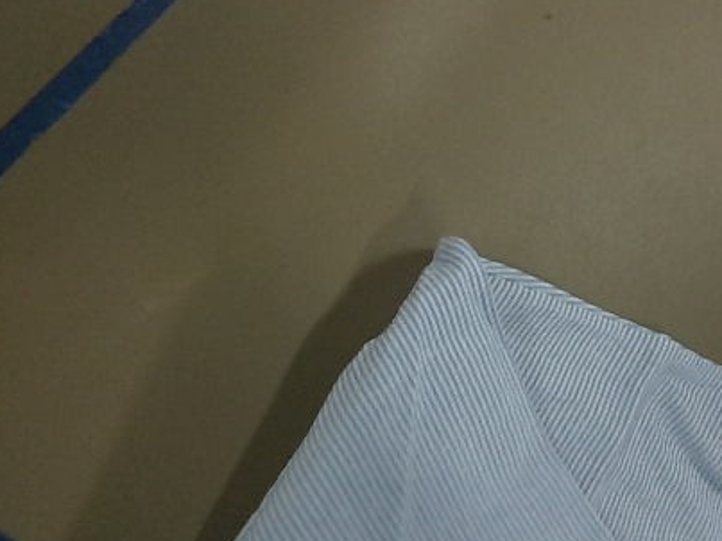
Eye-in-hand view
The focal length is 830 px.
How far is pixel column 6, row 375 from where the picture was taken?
25.7 cm
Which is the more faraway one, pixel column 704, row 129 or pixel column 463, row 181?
Pixel column 704, row 129
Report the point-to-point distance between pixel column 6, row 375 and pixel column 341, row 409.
10.5 cm
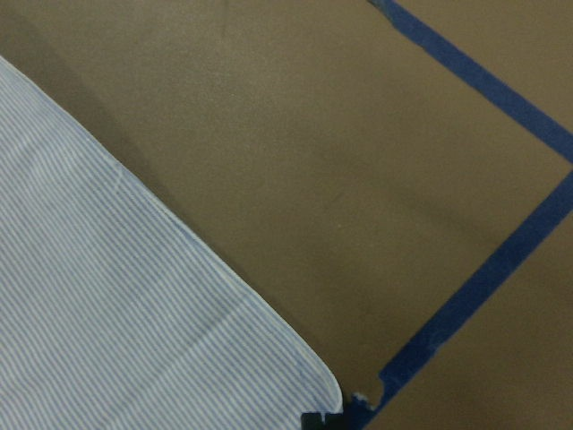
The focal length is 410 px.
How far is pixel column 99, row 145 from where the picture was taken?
20.3 cm
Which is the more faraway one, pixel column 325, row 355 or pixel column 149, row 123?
Pixel column 149, row 123
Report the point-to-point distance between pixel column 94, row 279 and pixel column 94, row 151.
6.2 cm
